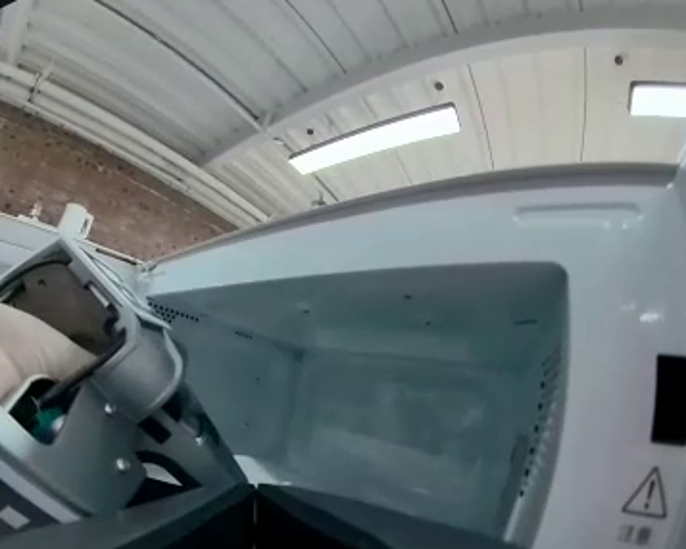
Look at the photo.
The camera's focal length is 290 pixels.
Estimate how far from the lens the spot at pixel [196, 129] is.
~209.3 centimetres.

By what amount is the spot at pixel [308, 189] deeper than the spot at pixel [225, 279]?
~259.3 centimetres.

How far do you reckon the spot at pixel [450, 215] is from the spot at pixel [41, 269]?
~18.3 centimetres.

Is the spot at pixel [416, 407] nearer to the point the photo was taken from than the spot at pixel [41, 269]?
No.

